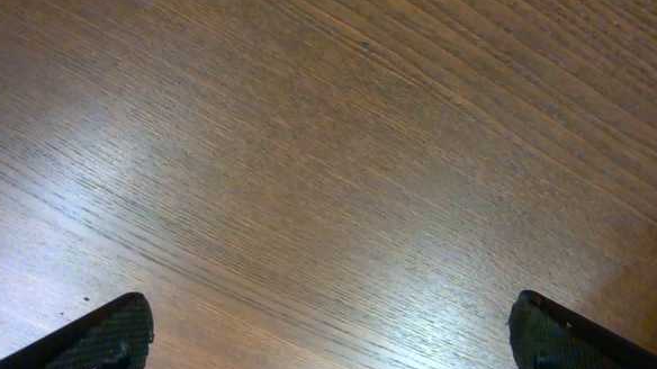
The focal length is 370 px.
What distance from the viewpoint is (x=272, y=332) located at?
237mm

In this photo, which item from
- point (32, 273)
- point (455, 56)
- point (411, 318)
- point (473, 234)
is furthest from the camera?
point (32, 273)

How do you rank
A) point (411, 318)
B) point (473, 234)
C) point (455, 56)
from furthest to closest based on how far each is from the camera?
point (411, 318) → point (473, 234) → point (455, 56)

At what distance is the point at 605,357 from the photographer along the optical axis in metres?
0.06

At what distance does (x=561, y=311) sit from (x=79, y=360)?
0.10m

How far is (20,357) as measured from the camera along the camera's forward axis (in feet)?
0.21

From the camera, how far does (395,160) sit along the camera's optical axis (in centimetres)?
17.7

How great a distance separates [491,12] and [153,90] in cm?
15.8

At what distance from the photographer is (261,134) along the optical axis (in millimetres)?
181

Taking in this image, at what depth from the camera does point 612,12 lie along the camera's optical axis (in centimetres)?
13.8

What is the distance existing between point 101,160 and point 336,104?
135 millimetres

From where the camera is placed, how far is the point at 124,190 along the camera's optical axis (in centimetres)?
20.8

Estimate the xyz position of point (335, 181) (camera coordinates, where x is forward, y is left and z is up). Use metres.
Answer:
(0.186, -0.004, 0.001)

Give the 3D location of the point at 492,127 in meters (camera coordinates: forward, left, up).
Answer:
(0.163, -0.074, 0.026)

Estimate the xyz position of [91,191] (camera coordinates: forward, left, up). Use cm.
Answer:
(21.2, 13.7, -0.4)

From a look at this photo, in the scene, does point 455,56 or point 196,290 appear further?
point 196,290

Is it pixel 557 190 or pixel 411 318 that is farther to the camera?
pixel 411 318

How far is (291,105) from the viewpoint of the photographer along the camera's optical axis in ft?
0.57

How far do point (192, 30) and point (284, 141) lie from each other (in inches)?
2.54

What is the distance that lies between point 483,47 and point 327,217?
0.11m

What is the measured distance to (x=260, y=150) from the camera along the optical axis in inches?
7.28
